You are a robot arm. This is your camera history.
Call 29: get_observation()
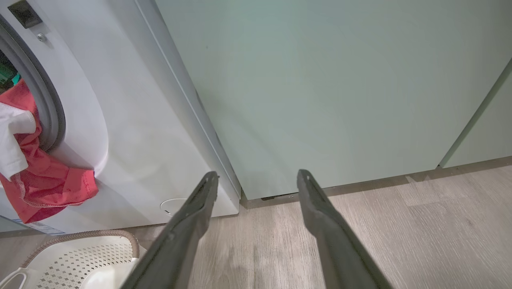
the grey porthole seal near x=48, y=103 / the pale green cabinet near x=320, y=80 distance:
36 centimetres.
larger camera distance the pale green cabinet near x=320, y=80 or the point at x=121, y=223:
The point at x=121, y=223.
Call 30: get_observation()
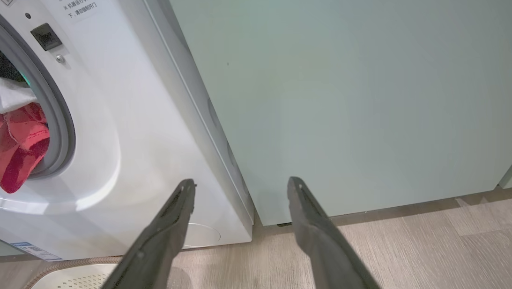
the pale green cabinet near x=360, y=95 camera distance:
26 centimetres.
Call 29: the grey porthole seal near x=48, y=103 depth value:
25 centimetres.
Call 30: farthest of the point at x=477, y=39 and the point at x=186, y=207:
The point at x=477, y=39.
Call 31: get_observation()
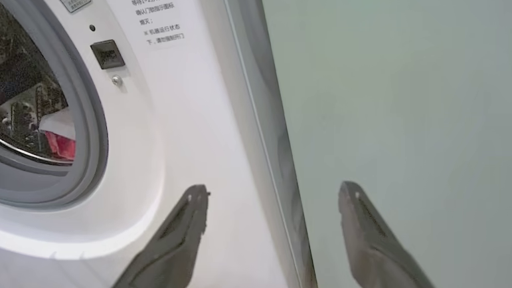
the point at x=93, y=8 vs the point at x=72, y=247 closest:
The point at x=93, y=8.
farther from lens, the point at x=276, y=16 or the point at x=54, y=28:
The point at x=54, y=28.
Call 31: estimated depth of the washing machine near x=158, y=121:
28 centimetres.
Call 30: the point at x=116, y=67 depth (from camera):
21 centimetres.
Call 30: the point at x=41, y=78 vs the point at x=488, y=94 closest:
The point at x=41, y=78.
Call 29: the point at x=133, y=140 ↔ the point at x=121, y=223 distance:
34 centimetres.
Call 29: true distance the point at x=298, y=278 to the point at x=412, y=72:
40 centimetres.
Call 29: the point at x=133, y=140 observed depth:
28 centimetres.
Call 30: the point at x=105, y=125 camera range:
28 centimetres.
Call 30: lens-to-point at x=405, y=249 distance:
44 centimetres.
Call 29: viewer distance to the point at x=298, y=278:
39 centimetres.
